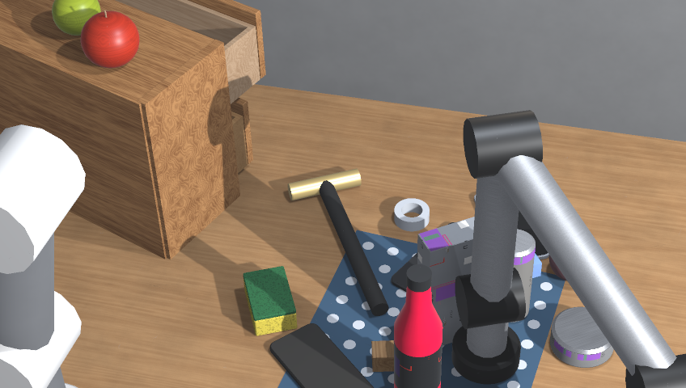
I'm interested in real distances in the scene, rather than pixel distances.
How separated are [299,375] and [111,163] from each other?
40.7 centimetres

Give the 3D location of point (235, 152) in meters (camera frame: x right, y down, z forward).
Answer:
(-0.161, -0.062, 1.920)

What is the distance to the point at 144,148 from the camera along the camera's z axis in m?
1.742

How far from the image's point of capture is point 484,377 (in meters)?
1.674

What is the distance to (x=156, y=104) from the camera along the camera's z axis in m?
1.709

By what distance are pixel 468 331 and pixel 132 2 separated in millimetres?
765

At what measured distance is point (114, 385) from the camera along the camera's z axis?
1704mm

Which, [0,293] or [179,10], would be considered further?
[179,10]

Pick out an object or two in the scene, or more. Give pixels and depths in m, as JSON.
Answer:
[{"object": "sponge", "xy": [269, 301], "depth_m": 1.760}, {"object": "can", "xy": [578, 339], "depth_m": 1.696}]

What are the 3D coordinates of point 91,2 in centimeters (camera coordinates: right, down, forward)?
(-34.9, -26.6, 178.0)

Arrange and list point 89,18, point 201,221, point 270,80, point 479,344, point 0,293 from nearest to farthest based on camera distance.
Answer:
1. point 0,293
2. point 479,344
3. point 89,18
4. point 201,221
5. point 270,80

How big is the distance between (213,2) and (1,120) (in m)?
0.365

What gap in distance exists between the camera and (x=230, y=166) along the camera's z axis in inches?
75.68

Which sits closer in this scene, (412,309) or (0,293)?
(0,293)

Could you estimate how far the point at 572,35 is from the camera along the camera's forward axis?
2.011m

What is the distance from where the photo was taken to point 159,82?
5.653ft

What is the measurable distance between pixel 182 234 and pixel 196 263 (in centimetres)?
4.7

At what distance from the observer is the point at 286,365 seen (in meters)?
1.710
